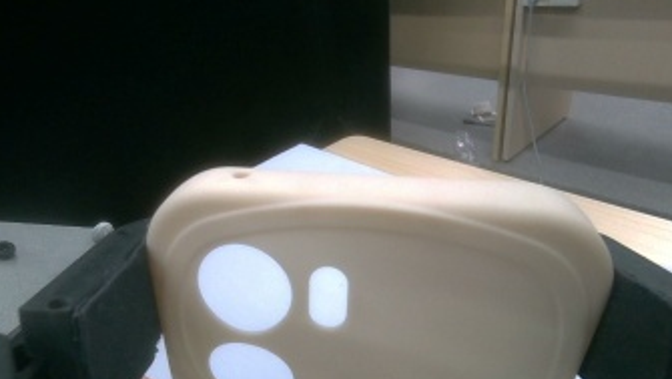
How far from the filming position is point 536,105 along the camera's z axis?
1.807 m

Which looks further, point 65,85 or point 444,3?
point 444,3

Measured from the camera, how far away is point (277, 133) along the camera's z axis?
4.648ft

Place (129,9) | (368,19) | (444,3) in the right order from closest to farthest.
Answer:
(129,9) → (368,19) → (444,3)

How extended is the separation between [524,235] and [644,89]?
5.441 feet

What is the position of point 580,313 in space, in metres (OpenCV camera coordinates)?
(0.042, 0.022, 0.076)

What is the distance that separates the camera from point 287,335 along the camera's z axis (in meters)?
0.082

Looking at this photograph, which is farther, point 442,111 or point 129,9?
point 442,111

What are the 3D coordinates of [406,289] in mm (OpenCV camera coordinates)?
(12, 18, 77)

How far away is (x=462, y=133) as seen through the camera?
2063mm

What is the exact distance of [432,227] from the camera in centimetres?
7.3

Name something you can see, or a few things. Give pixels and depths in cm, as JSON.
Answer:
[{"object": "phone case", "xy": [378, 307], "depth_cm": 7.9}]

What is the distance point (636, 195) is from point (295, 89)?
1213 mm

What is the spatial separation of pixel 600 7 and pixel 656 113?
3.088ft

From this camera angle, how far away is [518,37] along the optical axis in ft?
5.198

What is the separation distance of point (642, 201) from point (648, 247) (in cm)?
135.6

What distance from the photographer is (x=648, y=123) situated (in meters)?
1.981

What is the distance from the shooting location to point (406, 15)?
6.127 ft
